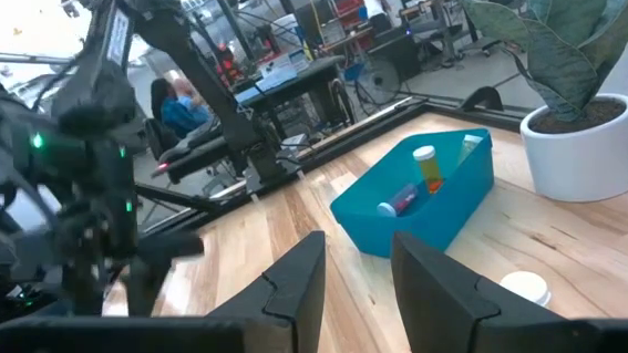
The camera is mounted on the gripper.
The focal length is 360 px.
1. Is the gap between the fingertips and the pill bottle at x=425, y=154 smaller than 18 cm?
no
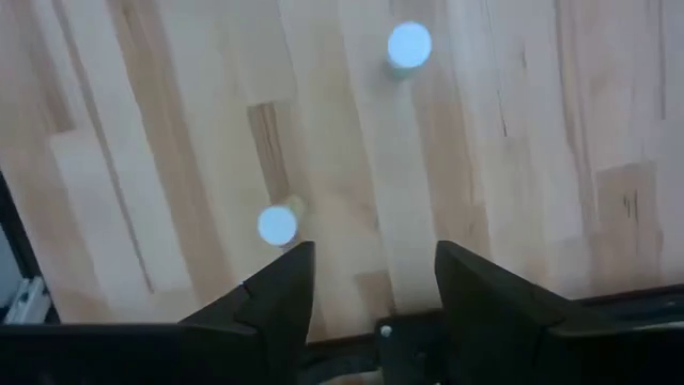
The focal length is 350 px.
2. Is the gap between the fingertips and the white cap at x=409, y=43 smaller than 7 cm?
no
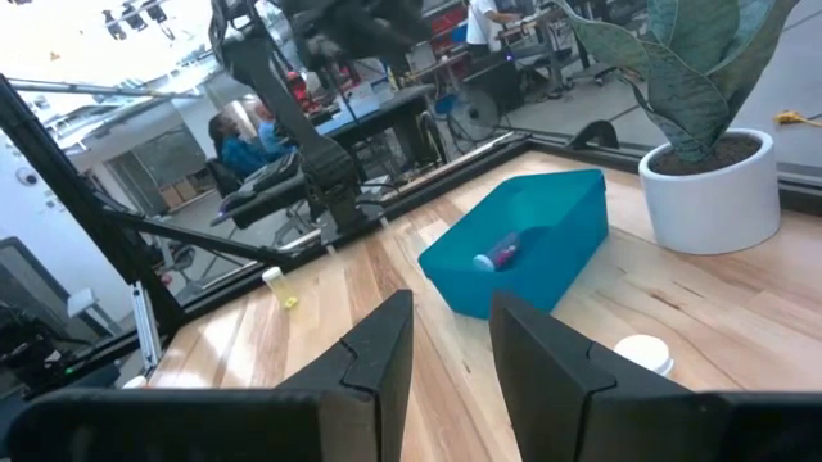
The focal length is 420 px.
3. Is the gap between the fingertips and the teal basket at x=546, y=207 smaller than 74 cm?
yes
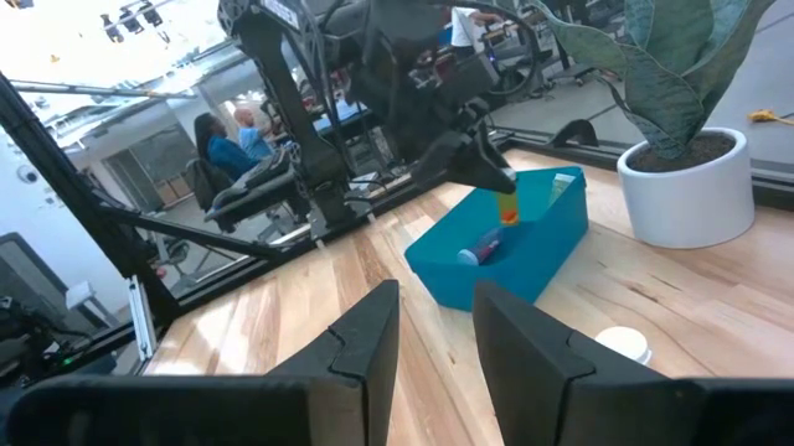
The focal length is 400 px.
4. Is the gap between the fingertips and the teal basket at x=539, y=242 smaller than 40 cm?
yes
